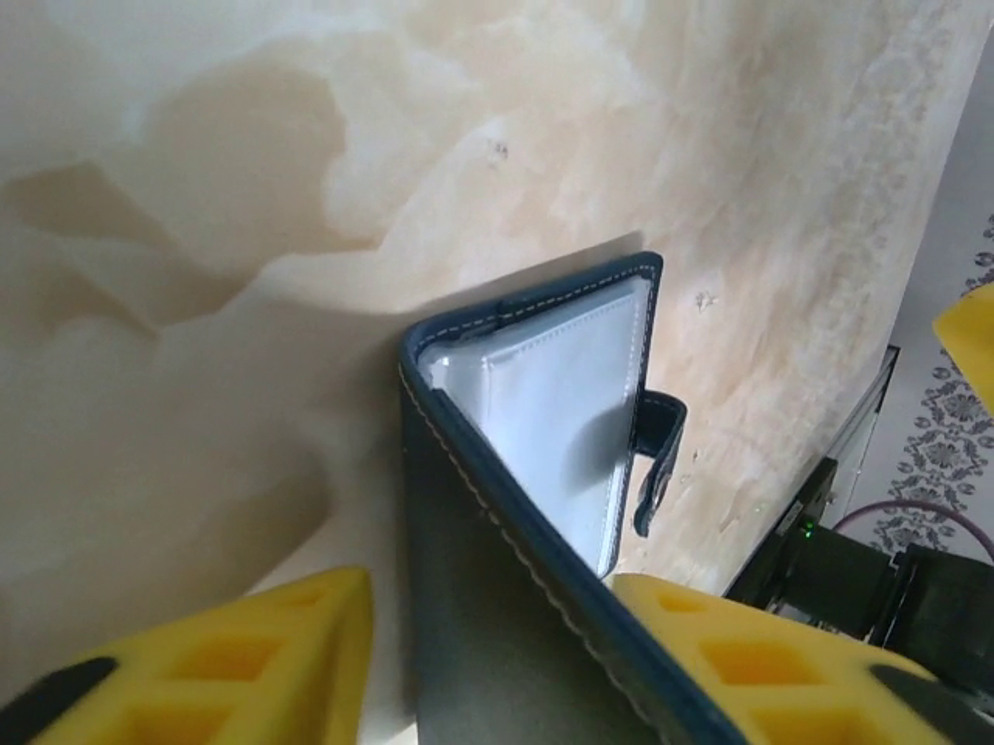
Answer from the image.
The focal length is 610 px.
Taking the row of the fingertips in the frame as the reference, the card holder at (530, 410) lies above it.
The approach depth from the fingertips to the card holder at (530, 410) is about 39 mm.
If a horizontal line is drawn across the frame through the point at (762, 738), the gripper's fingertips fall above it.
